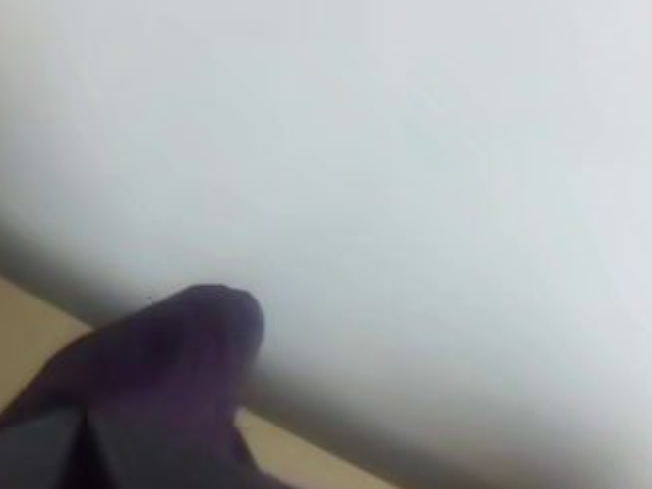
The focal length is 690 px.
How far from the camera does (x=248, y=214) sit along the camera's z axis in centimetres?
57.3

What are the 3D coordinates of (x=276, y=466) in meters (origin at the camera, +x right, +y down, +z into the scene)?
(-0.031, 0.163, 0.491)

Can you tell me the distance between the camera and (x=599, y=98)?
441mm

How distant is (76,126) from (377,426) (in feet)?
1.311

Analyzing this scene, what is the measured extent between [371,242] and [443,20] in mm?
187

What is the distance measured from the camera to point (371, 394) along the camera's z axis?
0.634m

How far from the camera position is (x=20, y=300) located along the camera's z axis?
0.532 metres

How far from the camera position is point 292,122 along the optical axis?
51.8 centimetres

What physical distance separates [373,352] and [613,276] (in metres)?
0.223

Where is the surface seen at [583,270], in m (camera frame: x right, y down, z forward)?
(0.204, 0.019, 0.510)

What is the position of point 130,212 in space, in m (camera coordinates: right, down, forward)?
(-0.178, -0.030, 0.610)

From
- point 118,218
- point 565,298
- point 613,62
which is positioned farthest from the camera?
point 118,218

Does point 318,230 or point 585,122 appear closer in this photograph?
point 585,122

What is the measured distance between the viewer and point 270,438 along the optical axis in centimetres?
51.1

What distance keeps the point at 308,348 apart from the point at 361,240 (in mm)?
131

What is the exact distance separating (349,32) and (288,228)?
0.175 meters

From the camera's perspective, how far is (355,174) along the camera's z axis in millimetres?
526

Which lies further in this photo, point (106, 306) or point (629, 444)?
point (106, 306)

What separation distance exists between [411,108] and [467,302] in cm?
16.5

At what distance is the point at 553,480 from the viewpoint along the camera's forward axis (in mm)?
622

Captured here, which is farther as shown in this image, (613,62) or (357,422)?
(357,422)

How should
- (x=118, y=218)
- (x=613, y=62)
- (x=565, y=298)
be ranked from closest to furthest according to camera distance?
(x=613, y=62) < (x=565, y=298) < (x=118, y=218)

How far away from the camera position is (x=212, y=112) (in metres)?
0.534
